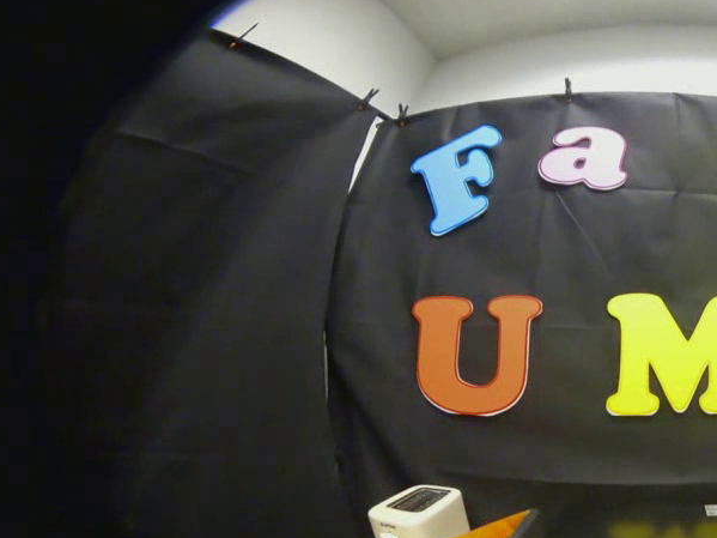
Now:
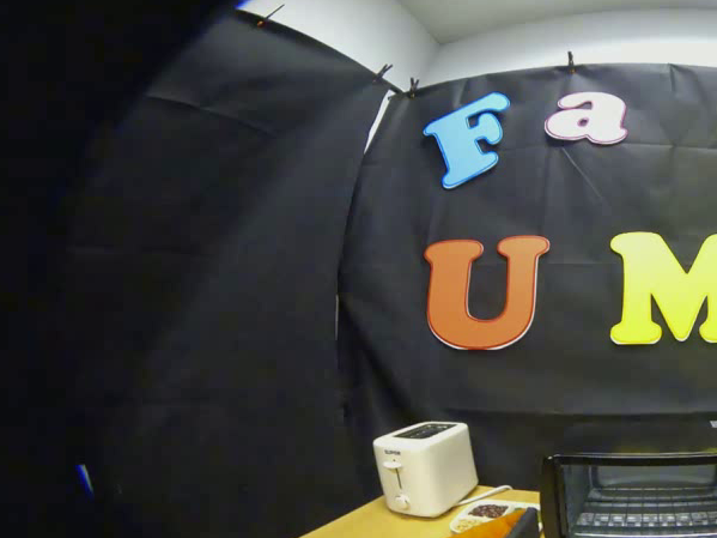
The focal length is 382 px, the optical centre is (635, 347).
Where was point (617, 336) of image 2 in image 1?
[613, 407]
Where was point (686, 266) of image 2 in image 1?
[687, 332]
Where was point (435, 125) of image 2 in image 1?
[422, 161]
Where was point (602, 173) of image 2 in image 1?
[599, 223]
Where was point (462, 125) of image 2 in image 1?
[451, 162]
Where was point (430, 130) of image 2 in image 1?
[417, 166]
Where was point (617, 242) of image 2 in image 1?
[614, 305]
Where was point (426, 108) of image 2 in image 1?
[414, 140]
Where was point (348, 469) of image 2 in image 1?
[346, 526]
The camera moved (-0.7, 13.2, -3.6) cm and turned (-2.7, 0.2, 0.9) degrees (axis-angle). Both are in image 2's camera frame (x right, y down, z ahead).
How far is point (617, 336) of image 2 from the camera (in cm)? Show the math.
Same point in image 1: (613, 407)
Lens distortion: too large to triangulate
Depth by eye ≈ 85.1 cm
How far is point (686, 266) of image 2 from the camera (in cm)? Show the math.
Same point in image 1: (687, 332)
Lens distortion: too large to triangulate
Depth by eye ≈ 87.1 cm
